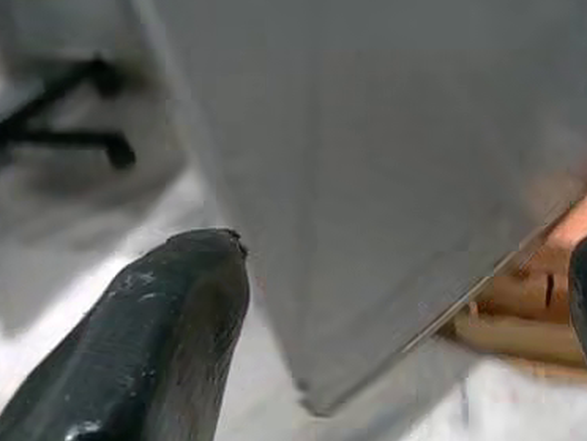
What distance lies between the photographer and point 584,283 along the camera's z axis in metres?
0.091

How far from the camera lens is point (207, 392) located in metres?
0.083

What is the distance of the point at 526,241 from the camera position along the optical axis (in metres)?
0.708

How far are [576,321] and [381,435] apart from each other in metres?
0.758

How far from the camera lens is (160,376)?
0.213 feet

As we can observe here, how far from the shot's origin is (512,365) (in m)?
0.815

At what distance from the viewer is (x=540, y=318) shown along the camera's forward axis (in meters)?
0.801

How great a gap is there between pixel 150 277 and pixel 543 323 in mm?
800

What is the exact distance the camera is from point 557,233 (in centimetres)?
72.3

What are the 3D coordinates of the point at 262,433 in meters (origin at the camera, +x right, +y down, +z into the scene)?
(-0.039, 0.284, 0.853)

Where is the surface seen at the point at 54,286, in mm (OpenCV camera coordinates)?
(-409, 115, 1153)

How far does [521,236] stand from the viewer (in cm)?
69.9

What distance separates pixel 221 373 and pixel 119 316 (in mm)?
26

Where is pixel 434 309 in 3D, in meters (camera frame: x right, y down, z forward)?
(0.149, 0.093, 0.654)

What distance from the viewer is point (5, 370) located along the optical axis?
105.1 centimetres

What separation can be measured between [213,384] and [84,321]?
22 mm
